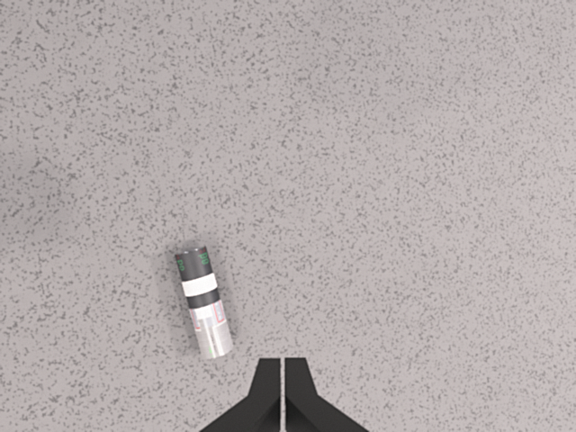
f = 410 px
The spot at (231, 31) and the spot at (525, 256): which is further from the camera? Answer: spot at (525, 256)
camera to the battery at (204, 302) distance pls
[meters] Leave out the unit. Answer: 0.263
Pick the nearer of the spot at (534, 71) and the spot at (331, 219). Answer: spot at (331, 219)
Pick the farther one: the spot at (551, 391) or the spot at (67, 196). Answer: spot at (551, 391)
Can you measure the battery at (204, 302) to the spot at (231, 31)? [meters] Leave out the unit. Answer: 0.188
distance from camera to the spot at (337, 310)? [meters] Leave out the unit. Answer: 0.307
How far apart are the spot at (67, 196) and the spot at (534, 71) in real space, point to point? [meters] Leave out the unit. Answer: 0.382
